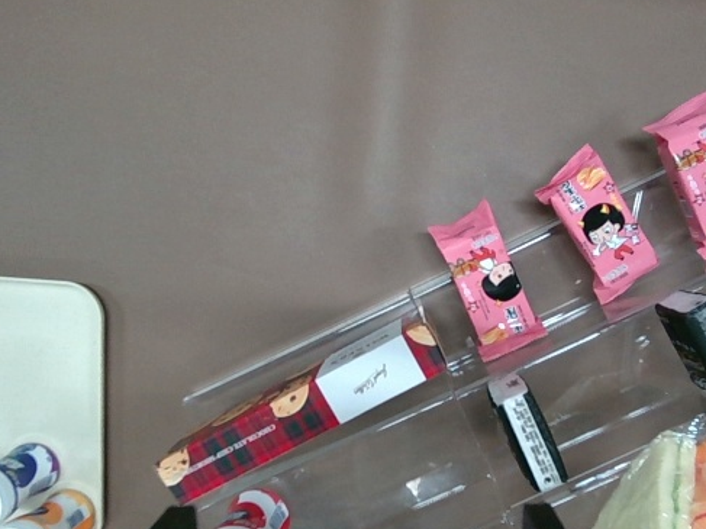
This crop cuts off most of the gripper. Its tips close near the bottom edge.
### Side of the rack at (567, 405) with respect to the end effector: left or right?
Right

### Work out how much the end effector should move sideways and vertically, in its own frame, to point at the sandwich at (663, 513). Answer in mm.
Right 166 mm; down 86 mm

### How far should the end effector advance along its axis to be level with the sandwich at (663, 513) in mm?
Approximately 168 mm

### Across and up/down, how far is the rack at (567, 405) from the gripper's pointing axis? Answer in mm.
Right 166 mm; down 76 mm

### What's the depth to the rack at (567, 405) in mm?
Approximately 528 mm

